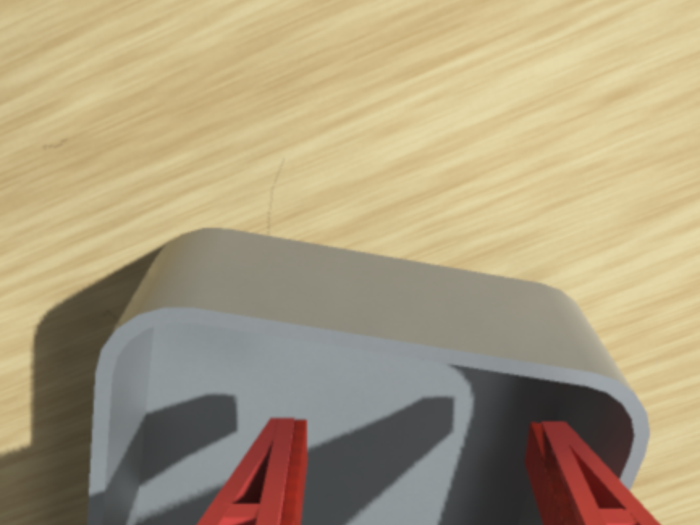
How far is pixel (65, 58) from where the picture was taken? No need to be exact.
0.13 m

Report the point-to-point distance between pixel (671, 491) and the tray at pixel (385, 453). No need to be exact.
0.06 m

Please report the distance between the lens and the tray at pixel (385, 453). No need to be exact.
0.15 m

